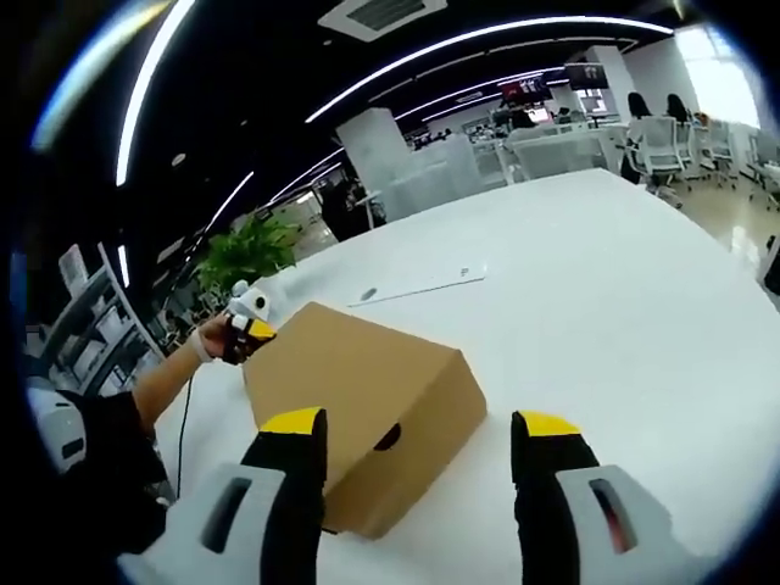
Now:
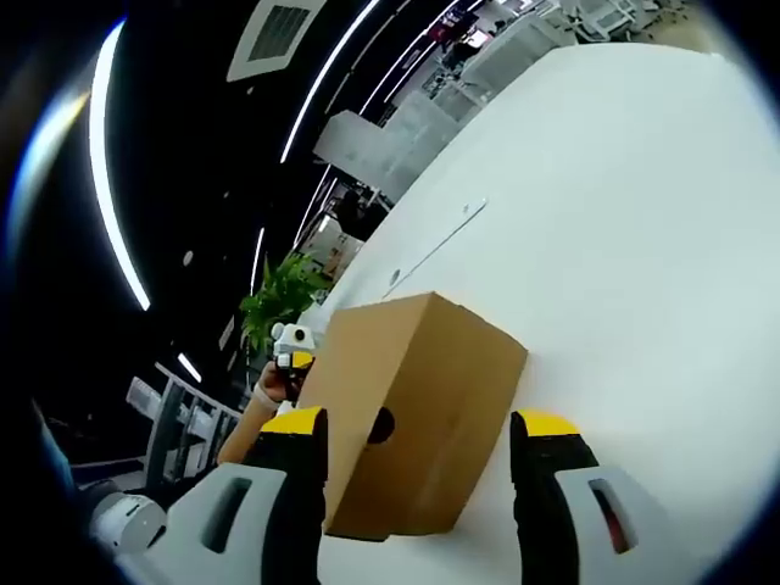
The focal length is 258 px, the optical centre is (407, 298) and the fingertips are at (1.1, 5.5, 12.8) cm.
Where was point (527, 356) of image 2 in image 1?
[487, 412]
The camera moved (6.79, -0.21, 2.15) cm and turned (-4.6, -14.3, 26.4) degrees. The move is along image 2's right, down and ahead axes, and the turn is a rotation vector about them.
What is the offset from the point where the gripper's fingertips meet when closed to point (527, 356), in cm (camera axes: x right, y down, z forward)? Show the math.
In image 1: (487, 412)
Lens distortion: too large to triangulate
Depth ≈ 15.2 cm
Right of the camera ≈ 7.7 cm
Down from the camera ≈ 3.7 cm
From the fingertips = (right, down, depth) - fingertips = (7.7, 3.7, 15.2) - (1.1, 5.5, 12.8) = (6.6, -1.8, 2.4) cm
Between the fingers? no
